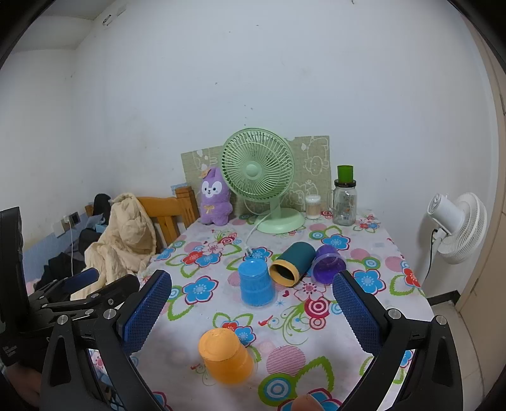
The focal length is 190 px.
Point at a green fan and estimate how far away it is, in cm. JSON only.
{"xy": [257, 159], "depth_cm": 49.3}
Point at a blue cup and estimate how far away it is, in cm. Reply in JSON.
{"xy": [257, 286], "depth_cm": 32.6}
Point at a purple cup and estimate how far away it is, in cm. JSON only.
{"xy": [327, 263], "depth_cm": 36.5}
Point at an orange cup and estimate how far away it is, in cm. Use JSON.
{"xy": [227, 360], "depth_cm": 17.8}
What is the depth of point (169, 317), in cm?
33.4
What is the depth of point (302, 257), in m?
0.394
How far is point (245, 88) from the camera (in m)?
0.606
